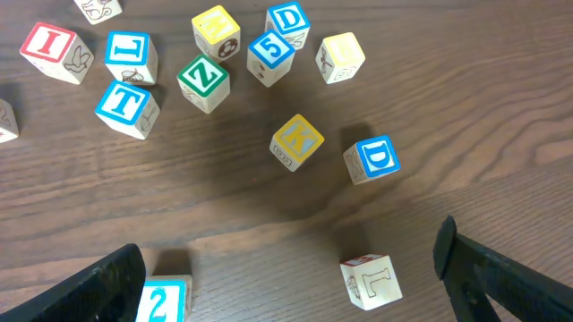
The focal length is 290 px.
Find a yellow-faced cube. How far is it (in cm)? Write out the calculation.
Location: (216, 27)
Endpoints: (198, 46), (235, 22)
Span in pixels = √((235 - 198)² + (46 - 22)²) = 44 px
True span ≈ 3.9 cm
Depth = focal length × true span / span in pixels = 290 × 3.9 / 44 = 25.7 cm
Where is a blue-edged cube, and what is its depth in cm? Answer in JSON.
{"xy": [128, 111], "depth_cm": 21.0}
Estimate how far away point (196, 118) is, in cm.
24.9
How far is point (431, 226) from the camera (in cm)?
25.6
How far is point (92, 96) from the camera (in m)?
0.24
